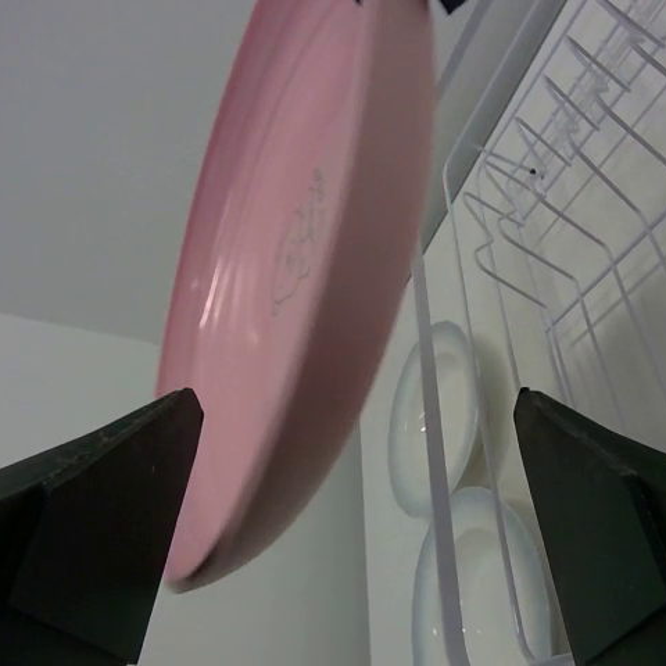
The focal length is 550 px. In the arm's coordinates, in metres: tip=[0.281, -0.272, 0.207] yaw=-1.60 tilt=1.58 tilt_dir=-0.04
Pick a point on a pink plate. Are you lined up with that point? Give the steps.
Pink plate: at (305, 215)
Going straight down, the gripper lands: right of the picture
Offset right in the picture ≈ 0.013 m (measured parallel to the ground, though from here the point appears left of the landing spot)
Offset up in the picture ≈ 0.053 m
Picture right, in the arm's axes = (cos(yaw), sin(yaw)) = (cos(-1.60), sin(-1.60)) = (-0.029, -1.000)
Picture up, in the arm's axes = (-sin(yaw), cos(yaw)) = (1.000, -0.029)
Move = offset right × picture right + offset up × picture up = 0.013 × (-0.029, -1.000) + 0.053 × (1.000, -0.029) = (0.053, -0.015) m
Target = tip + move = (0.281, -0.272) + (0.053, -0.015) = (0.334, -0.287) m
Length of the move = √(0.053² + (-0.015)²) = 0.055 m
Lined up (within 0.02 m)? 0.055 ≥ 0.02, so no
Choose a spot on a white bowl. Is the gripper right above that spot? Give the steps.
White bowl: at (455, 375)
Going straight down, the gripper lands: right of the picture
Offset right in the picture ≈ -0.235 m
Offset up in the picture ≈ 0.228 m
Picture right, in the arm's axes = (cos(yaw), sin(yaw)) = (cos(-1.60), sin(-1.60)) = (-0.029, -1.000)
Picture up, in the arm's axes = (-sin(yaw), cos(yaw)) = (1.000, -0.029)
Move = offset right × picture right + offset up × picture up = -0.235 × (-0.029, -1.000) + 0.228 × (1.000, -0.029) = (0.235, 0.228) m
Target = tip + move = (0.281, -0.272) + (0.235, 0.228) = (0.516, -0.044) m
Length of the move = √(0.235² + 0.228²) = 0.327 m
Lined up (within 0.02 m)? 0.327 ≥ 0.02, so no
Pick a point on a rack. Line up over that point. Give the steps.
Rack: at (638, 197)
Going straight down, the gripper lands: right of the picture
Offset right in the picture ≈ -0.002 m
Offset up in the picture ≈ 0.213 m
Picture right, in the arm's axes = (cos(yaw), sin(yaw)) = (cos(-1.60), sin(-1.60)) = (-0.029, -1.000)
Picture up, in the arm's axes = (-sin(yaw), cos(yaw)) = (1.000, -0.029)
Move = offset right × picture right + offset up × picture up = -0.002 × (-0.029, -1.000) + 0.213 × (1.000, -0.029) = (0.213, -0.004) m
Target = tip + move = (0.281, -0.272) + (0.213, -0.004) = (0.494, -0.276) m
Length of the move = √(0.213² + (-0.004)²) = 0.213 m
Already lined up (within 0.02 m)? 0.213 ≥ 0.02, so no
